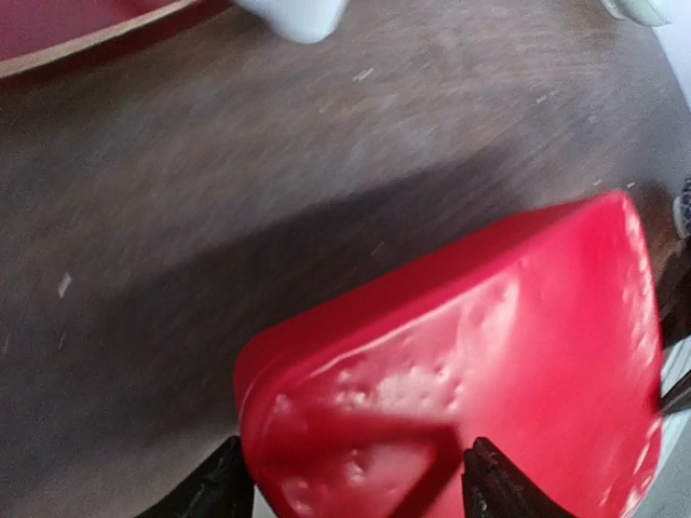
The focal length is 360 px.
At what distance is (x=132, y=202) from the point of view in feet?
0.395

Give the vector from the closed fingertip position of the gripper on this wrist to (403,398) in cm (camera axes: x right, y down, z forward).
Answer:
(1.1, -2.1, -0.8)

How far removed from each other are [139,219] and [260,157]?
0.178 ft

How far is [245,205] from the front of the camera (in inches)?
5.36

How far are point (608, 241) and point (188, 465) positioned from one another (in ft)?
0.631

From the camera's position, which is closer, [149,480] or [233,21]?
[149,480]

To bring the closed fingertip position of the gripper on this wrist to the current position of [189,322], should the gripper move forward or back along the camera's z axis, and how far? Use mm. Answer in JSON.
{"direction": "forward", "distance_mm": 33}

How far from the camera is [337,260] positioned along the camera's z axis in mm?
148

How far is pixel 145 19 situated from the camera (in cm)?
9.6

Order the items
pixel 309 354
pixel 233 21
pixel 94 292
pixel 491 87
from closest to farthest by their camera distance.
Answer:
pixel 309 354
pixel 94 292
pixel 233 21
pixel 491 87

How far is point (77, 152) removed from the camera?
112 mm

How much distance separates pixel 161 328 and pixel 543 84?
268 millimetres

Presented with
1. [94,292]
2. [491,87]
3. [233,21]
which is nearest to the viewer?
[94,292]

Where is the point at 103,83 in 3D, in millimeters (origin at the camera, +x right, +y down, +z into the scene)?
(-107, -79, 115)

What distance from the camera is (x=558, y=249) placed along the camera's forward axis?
0.359 ft

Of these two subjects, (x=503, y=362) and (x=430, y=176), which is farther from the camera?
(x=430, y=176)

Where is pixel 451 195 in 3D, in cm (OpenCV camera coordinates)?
(4.7, -3.6, 17.0)

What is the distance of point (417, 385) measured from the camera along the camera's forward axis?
0.087 metres

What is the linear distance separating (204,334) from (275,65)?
11.9 centimetres

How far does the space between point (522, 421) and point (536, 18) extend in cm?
28.7

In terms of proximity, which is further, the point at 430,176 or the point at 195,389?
the point at 430,176

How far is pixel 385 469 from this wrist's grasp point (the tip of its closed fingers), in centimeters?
1.3

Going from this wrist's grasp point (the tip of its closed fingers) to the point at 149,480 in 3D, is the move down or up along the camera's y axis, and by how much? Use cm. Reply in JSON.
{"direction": "down", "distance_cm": 3.3}

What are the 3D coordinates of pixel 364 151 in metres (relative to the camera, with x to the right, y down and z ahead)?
(0.004, -0.052, 0.155)

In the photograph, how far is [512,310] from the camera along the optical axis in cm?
10.0

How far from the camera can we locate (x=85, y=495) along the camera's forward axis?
0.104 metres

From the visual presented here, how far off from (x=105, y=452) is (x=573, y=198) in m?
0.291
